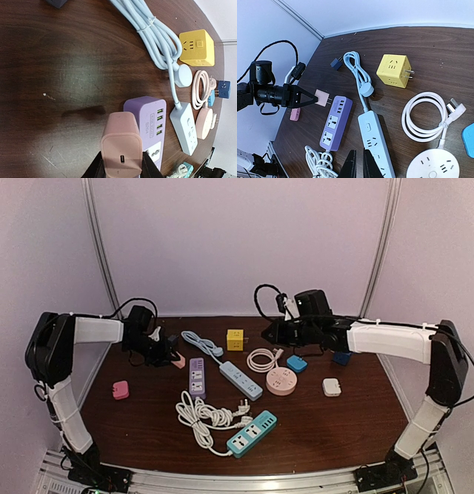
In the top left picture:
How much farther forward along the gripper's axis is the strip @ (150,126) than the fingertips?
5.3 cm
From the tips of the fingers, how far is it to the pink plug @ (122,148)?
2.5 cm
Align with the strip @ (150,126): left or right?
right
